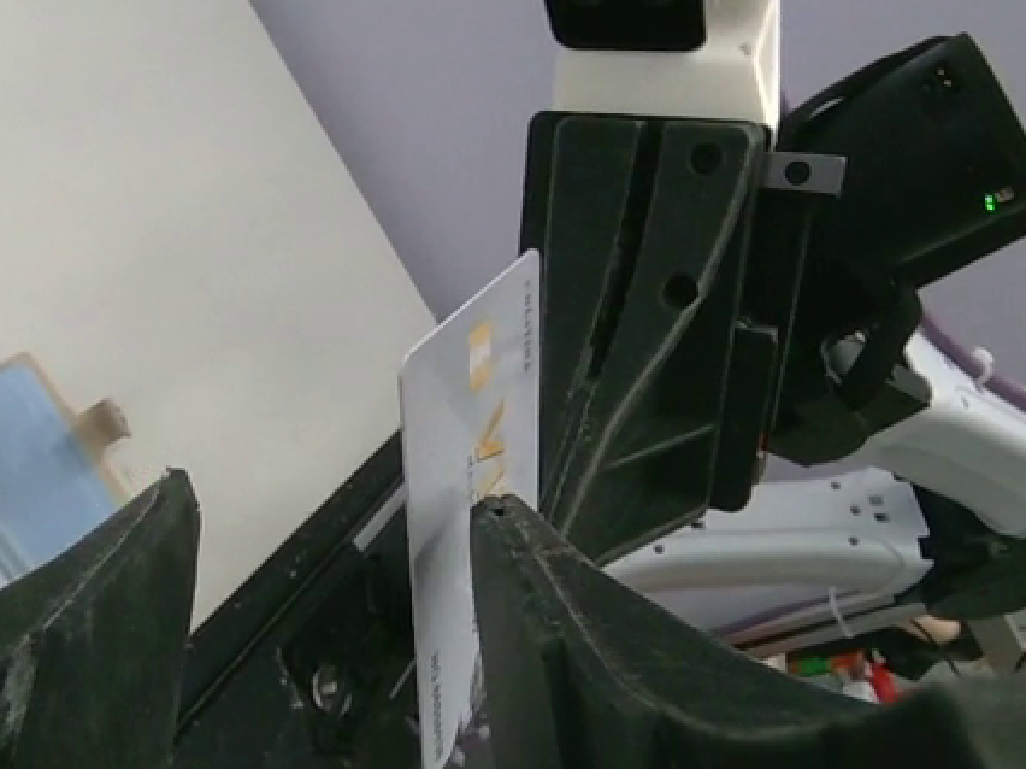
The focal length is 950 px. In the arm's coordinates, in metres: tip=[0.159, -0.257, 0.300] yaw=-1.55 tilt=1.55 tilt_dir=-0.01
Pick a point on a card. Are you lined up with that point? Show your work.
Card: pixel (473, 377)
Going straight down, the gripper lands at: (339, 513)
Offset right in the image ≈ 0.009 m
Offset up in the image ≈ 0.022 m
Image right, in the arm's axes = (cos(yaw), sin(yaw)) = (cos(-1.55), sin(-1.55)) = (0.021, -1.000)
Image up, in the arm's axes = (-sin(yaw), cos(yaw)) = (1.000, 0.021)
Move = offset right * image right + offset up * image up = 0.009 * (0.021, -1.000) + 0.022 * (1.000, 0.021) = (0.022, -0.009) m
Goal = tip + move = (0.159, -0.257) + (0.022, -0.009) = (0.181, -0.266) m
Distance to move = sqrt(0.022^2 + (-0.009)^2) = 0.024 m
Lined up (within 0.02 m)? 0.024 >= 0.02, so no
